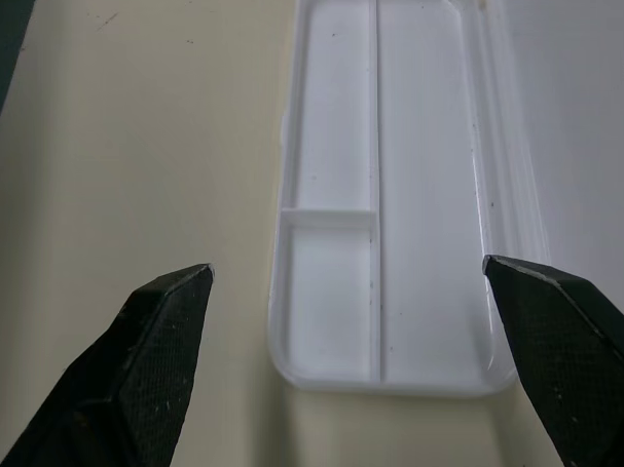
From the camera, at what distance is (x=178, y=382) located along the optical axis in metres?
0.078

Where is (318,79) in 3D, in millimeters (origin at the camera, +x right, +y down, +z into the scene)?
(3, -71, 186)

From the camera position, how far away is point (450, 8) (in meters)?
0.198

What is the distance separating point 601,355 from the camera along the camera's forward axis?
2.48 inches

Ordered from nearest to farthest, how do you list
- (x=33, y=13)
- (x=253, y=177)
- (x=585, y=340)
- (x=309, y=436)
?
(x=585, y=340), (x=309, y=436), (x=253, y=177), (x=33, y=13)

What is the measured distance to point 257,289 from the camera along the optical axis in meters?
0.155

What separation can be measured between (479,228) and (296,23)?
0.131 metres

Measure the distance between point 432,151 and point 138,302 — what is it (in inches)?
5.41

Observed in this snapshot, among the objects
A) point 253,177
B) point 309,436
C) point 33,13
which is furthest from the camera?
point 33,13

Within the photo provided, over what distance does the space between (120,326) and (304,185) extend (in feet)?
0.362

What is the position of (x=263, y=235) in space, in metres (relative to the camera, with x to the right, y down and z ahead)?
(-0.019, 0.001, 0.162)

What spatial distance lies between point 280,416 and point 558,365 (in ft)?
0.311

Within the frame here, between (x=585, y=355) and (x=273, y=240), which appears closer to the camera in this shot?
(x=585, y=355)

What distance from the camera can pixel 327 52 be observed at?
0.626 feet

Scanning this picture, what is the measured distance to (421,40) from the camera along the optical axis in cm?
19.2

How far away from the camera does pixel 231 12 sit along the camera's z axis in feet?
0.670

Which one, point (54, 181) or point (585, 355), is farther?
point (54, 181)

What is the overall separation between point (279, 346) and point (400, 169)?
0.283 ft

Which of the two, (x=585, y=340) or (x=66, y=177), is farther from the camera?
(x=66, y=177)

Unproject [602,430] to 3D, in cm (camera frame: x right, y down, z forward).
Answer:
(4.5, 3.1, 6.3)

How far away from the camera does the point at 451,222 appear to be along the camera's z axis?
0.161 metres

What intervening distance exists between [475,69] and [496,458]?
15.9 cm

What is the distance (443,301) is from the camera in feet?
0.495
